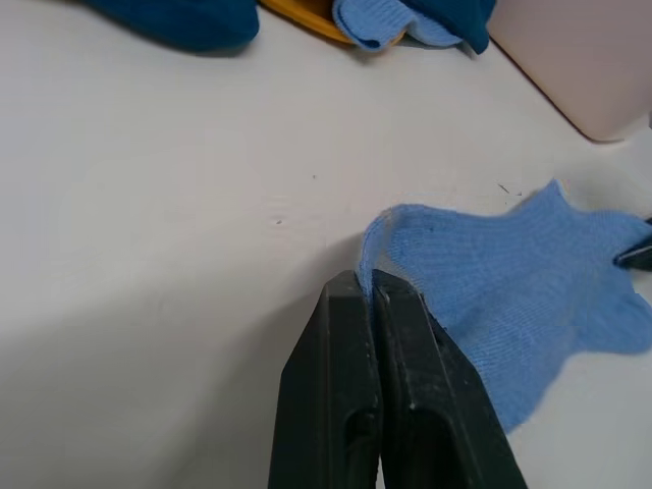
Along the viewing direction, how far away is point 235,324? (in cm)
Point 235,324 sits about 11 centimeters away.
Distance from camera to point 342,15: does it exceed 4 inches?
Yes
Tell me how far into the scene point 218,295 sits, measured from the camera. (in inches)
Estimated at 4 inches.
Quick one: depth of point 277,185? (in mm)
It's roughly 142 millimeters from the lens.
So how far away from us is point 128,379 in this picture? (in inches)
Looks like 3 inches.
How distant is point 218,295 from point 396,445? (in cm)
roughly 6 centimeters
